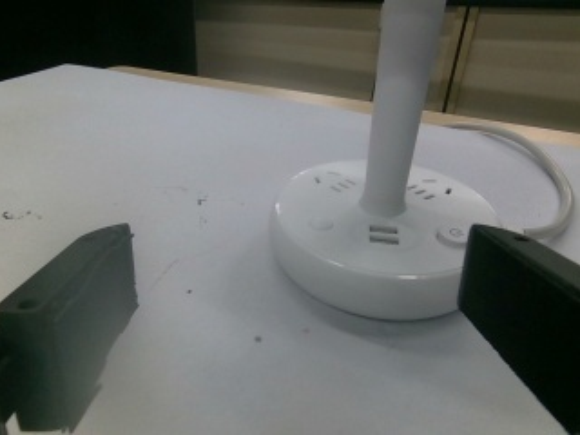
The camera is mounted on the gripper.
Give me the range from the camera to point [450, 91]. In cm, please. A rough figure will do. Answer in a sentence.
The z-distance from the camera to point [450, 91] is 142 centimetres.
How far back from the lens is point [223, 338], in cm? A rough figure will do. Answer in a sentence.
The distance from the camera to point [223, 338] is 17 centimetres.
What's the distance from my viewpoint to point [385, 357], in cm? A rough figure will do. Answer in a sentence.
The distance from the camera to point [385, 357] is 17 centimetres.
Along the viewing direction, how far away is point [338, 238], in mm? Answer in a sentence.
Seen from the camera, point [338, 238] lies at a depth of 187 millimetres.
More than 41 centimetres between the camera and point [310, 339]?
no
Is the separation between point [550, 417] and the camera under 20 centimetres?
yes
